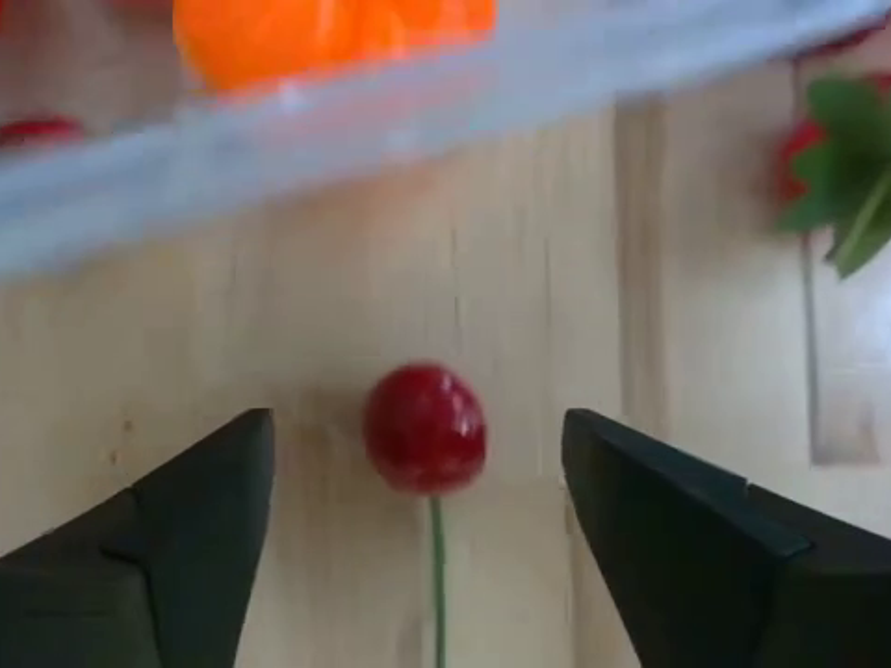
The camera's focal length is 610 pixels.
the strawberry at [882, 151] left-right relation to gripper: right
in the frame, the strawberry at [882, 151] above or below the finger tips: above
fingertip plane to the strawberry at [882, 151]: 13 mm
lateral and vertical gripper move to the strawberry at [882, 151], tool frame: right: 78 mm and up: 49 mm
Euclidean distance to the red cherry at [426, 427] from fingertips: 7 mm
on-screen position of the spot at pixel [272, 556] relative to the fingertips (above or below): below
